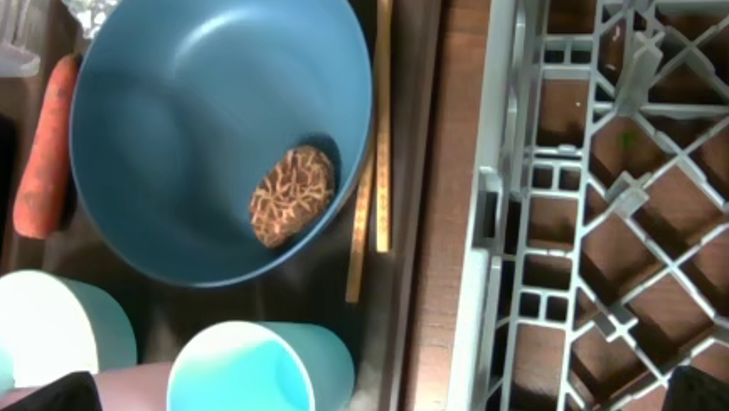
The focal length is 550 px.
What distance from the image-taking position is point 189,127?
37.4 centimetres

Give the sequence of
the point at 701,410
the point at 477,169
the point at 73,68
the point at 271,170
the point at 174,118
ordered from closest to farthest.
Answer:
1. the point at 701,410
2. the point at 477,169
3. the point at 271,170
4. the point at 174,118
5. the point at 73,68

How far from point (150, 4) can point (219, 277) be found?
0.180 meters

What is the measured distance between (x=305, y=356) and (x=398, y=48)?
187 millimetres

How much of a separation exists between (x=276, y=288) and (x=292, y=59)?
14.5 cm

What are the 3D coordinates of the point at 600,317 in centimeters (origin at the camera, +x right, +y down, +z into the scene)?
(11.6, 5.5, 26.4)

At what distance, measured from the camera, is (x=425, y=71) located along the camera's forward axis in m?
0.322

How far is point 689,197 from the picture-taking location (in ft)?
0.866

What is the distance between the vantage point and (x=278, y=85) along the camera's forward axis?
0.355m

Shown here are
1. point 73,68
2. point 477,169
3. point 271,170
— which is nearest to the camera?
point 477,169

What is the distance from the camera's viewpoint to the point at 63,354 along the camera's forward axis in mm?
381

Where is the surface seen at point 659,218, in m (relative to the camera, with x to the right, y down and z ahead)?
(0.148, 0.006, 0.268)

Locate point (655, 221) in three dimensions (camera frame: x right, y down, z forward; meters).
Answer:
(0.147, 0.008, 0.269)

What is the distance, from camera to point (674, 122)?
10.55 inches

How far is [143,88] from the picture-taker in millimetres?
372

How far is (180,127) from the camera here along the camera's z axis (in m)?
0.376

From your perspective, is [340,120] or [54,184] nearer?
[340,120]

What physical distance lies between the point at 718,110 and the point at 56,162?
16.17 inches

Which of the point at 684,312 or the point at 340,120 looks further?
the point at 340,120

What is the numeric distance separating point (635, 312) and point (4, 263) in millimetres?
440

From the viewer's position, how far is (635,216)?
272 millimetres

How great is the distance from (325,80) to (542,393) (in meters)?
0.220

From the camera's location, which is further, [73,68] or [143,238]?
[73,68]
